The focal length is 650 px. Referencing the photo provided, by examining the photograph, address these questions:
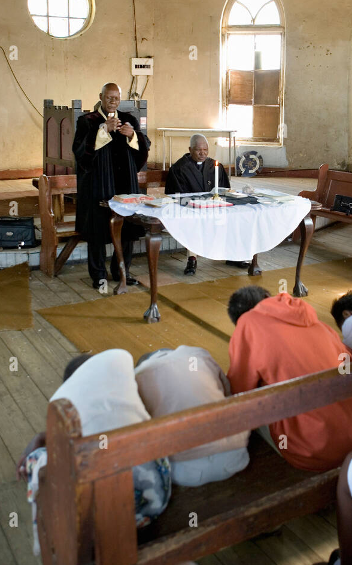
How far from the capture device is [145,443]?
6.09ft

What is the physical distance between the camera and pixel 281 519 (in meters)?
2.43

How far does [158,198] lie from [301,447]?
11.0 feet

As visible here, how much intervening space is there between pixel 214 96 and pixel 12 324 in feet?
24.7

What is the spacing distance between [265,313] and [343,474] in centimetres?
73

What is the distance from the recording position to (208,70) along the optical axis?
1131 cm

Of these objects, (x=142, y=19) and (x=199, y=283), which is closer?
(x=199, y=283)

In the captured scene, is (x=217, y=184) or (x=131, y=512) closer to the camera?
(x=131, y=512)

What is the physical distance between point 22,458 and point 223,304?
10.9ft

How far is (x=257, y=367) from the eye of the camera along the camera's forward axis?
8.91 feet

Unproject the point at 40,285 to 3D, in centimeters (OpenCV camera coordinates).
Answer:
(-126, 3, 613)

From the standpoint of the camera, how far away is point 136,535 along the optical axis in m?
2.12

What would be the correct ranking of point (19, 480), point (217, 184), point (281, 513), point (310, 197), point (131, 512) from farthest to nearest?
1. point (310, 197)
2. point (217, 184)
3. point (19, 480)
4. point (281, 513)
5. point (131, 512)

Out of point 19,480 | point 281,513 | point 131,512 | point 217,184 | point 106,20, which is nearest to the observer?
point 131,512

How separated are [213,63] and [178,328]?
298 inches

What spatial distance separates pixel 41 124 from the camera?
10699mm

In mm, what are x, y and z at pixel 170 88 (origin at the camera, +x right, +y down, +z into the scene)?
(-104, -3473, 11480)

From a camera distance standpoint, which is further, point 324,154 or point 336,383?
point 324,154

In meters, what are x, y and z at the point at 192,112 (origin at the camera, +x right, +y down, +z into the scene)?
(0.29, -3.03, 11.49)

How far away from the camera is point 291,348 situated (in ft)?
8.76

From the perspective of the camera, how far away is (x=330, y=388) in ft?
7.38

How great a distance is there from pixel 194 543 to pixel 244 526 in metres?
0.23

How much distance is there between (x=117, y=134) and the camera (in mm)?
6034
